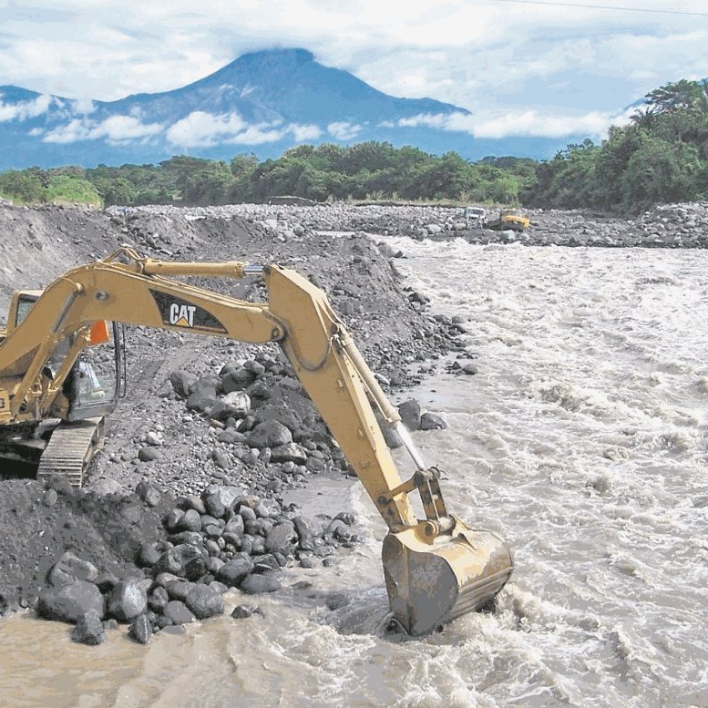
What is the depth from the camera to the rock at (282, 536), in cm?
939.8
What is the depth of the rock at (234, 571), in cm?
871.9
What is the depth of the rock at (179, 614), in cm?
803.1
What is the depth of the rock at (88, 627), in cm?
767.2
